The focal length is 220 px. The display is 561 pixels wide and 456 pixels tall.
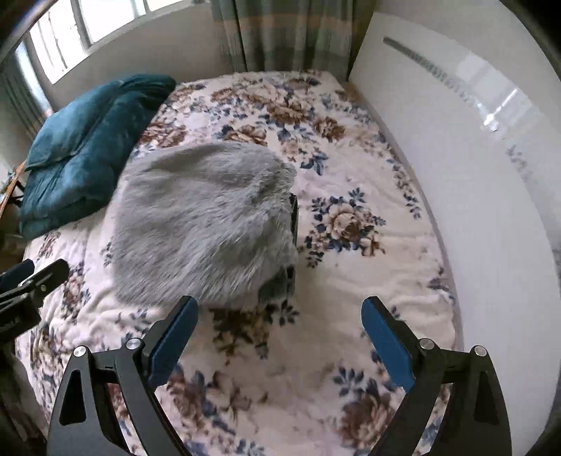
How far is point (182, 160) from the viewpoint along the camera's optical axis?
24.7 centimetres

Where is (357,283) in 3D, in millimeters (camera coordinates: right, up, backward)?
(155, -85, -412)

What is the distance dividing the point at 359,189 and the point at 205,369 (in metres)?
0.546

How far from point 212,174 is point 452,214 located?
0.615 metres

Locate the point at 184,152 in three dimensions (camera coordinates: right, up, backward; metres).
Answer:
(-0.132, 0.121, -0.248)

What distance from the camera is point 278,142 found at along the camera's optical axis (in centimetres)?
58.1

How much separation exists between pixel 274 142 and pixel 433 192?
51.8 centimetres

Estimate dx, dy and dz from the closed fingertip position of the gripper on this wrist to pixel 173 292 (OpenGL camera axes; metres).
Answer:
(-0.108, -0.012, -0.055)

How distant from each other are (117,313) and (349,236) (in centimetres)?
58.0

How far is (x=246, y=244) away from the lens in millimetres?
184

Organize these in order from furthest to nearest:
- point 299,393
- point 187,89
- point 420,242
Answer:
point 187,89 → point 420,242 → point 299,393

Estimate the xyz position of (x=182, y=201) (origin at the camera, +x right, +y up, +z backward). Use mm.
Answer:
(-116, 47, -223)

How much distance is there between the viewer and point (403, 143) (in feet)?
2.096

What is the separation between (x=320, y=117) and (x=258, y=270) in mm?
668

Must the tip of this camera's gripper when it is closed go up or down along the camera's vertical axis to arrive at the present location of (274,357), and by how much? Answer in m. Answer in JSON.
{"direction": "down", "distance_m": 0.176}

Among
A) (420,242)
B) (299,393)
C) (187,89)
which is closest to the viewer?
(299,393)

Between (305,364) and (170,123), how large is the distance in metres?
0.895

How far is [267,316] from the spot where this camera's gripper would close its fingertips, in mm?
277

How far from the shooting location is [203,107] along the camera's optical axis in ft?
2.251

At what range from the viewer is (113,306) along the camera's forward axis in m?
0.379

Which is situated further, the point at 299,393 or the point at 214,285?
the point at 299,393

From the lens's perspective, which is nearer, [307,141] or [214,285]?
[214,285]

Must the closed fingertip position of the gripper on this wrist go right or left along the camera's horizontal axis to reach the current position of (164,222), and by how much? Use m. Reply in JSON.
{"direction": "left", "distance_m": 0.134}

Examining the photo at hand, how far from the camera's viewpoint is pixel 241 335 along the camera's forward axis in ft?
1.202

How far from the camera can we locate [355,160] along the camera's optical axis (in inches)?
22.07

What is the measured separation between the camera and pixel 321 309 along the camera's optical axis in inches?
15.34
